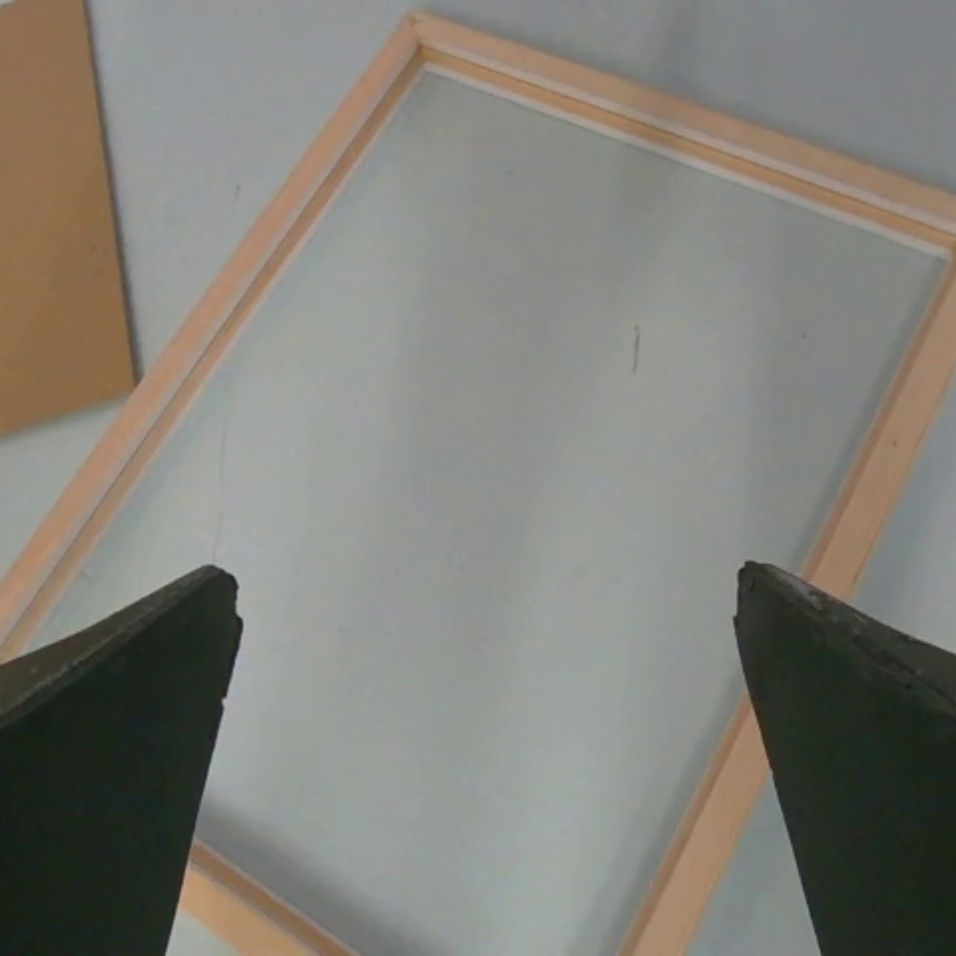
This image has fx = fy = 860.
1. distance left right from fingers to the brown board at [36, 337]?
From here, 0.242 metres left.
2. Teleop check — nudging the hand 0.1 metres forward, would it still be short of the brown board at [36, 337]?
yes
